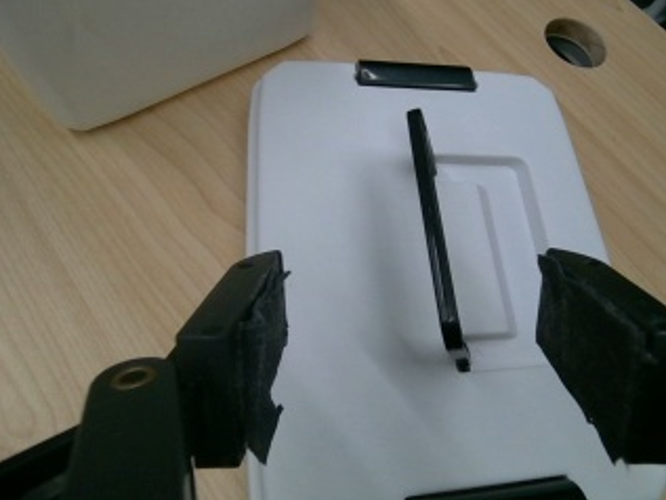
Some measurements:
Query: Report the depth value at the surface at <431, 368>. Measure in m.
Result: around 0.190 metres
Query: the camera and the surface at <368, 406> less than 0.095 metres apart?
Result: no
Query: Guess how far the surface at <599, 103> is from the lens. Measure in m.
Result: around 0.299 metres
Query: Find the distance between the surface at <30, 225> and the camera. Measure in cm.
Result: around 22.5 centimetres
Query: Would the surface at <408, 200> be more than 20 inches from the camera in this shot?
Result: no
